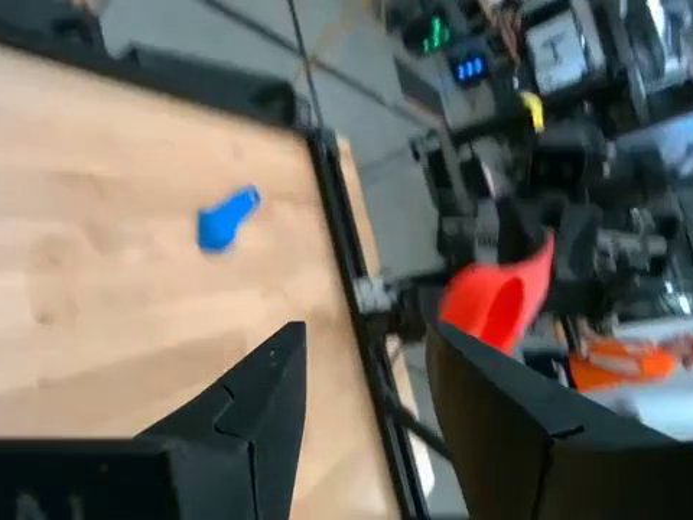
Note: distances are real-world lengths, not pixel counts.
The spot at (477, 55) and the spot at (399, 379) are 510.8 centimeters apart.
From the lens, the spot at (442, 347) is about 9.2 centimeters away.
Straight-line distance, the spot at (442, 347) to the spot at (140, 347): 43.3 centimeters.
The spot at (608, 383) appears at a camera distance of 332.3 centimeters.
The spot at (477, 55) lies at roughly 519.6 centimeters from the camera.
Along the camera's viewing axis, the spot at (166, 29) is 192.1 centimeters out.
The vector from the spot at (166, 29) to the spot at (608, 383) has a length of 345.2 centimeters.
